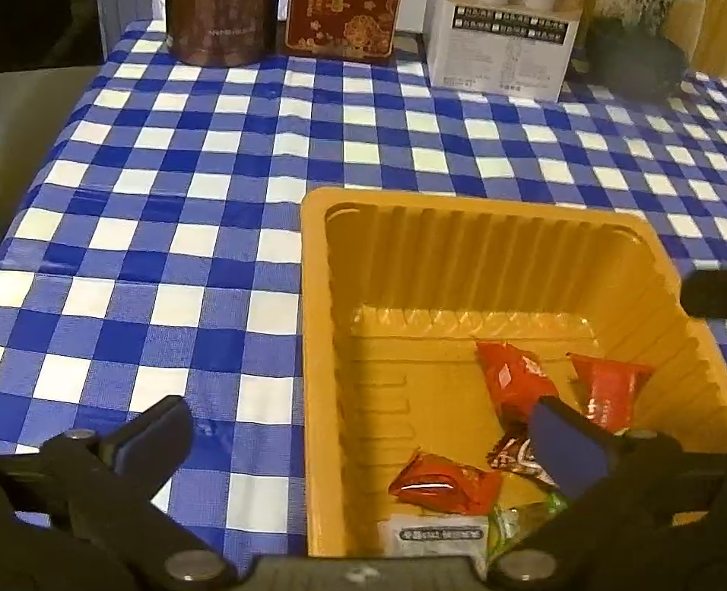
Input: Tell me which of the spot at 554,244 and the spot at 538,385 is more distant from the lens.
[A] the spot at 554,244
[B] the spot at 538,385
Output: A
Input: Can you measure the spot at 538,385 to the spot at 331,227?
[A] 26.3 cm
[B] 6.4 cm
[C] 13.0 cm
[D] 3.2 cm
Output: C
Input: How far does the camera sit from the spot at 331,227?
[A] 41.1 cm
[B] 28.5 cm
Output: B
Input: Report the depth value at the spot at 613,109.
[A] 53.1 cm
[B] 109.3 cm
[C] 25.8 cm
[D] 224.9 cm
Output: A
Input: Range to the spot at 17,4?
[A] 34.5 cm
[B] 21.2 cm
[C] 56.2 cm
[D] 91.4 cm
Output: C
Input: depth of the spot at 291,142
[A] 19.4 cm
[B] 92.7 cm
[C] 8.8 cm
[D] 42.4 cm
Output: D
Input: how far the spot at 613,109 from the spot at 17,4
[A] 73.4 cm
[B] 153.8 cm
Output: A
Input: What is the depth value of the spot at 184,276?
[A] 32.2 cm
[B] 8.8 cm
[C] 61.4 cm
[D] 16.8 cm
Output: A
